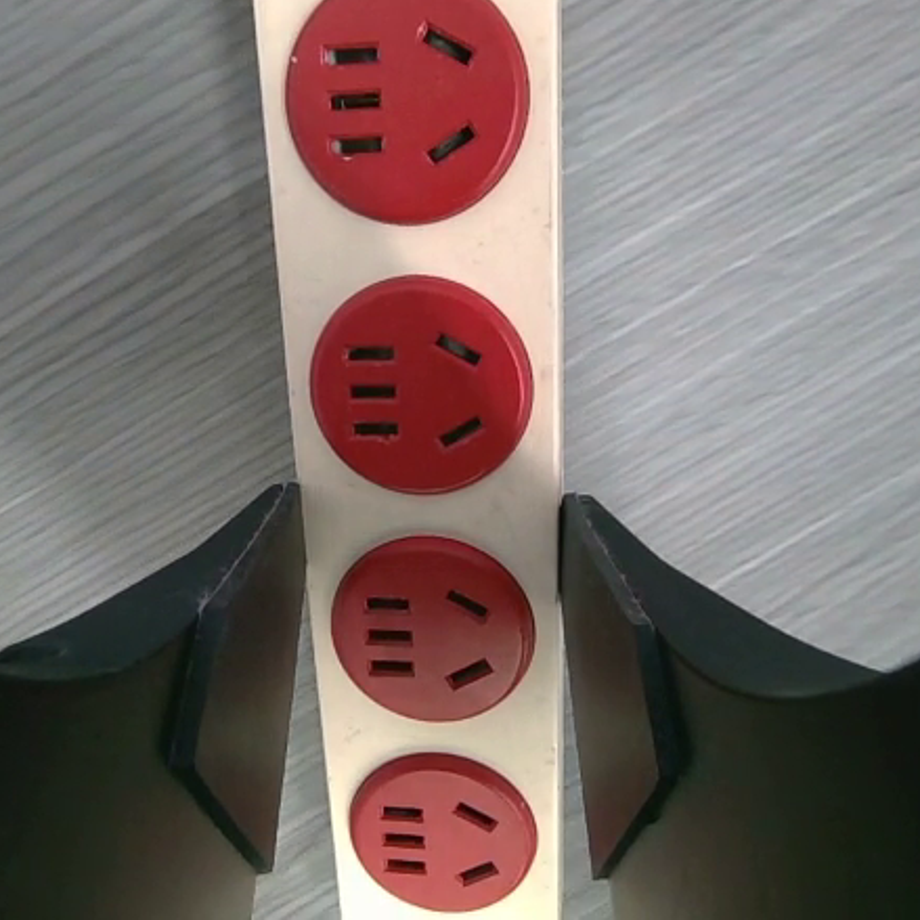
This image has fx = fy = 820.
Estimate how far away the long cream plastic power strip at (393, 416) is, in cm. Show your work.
Actual span: about 4.5 cm
Endpoints: (292, 417), (560, 415)
Span in the image = sqrt((560 - 292)^2 + (417 - 415)^2) = 268 px
Distance = focal length * actual span / span in the image = 820 * 4.5 / 268 = 13.8 cm
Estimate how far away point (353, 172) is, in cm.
12.1
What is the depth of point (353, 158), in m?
0.12
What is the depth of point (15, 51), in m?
0.14
